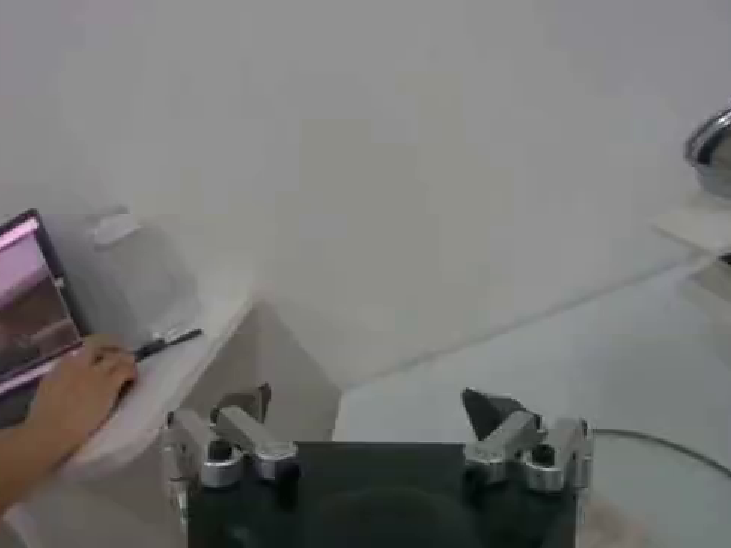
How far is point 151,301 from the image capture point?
2.390 feet

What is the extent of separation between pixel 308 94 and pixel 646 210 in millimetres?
462

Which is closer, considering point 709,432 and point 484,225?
point 709,432

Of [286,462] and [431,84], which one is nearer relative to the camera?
[286,462]

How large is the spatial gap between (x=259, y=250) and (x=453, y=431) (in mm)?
366

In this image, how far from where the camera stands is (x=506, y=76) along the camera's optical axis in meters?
0.607

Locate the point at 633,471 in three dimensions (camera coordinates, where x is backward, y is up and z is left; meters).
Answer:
(-0.417, -0.165, -0.223)

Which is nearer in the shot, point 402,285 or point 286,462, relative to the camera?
point 286,462

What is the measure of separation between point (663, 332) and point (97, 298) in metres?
0.788

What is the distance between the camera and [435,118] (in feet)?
2.071

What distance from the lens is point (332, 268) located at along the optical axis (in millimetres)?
716

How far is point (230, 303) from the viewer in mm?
724

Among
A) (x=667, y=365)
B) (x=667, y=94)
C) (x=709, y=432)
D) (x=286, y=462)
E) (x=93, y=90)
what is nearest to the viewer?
(x=286, y=462)

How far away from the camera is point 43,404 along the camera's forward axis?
470 millimetres

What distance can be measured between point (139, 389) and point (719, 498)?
0.540 m

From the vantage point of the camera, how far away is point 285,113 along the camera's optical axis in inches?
25.46

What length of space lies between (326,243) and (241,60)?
10.48 inches

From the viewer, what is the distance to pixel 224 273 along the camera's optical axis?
2.412 ft

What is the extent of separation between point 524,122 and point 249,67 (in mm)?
359

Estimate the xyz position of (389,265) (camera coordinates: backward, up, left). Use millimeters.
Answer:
(-705, 11, -33)

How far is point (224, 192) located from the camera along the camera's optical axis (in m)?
0.692

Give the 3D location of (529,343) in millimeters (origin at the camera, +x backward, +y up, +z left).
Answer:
(-659, -92, -216)

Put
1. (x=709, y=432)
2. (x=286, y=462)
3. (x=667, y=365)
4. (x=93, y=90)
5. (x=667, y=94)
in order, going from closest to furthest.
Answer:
(x=286, y=462) < (x=709, y=432) < (x=667, y=365) < (x=667, y=94) < (x=93, y=90)
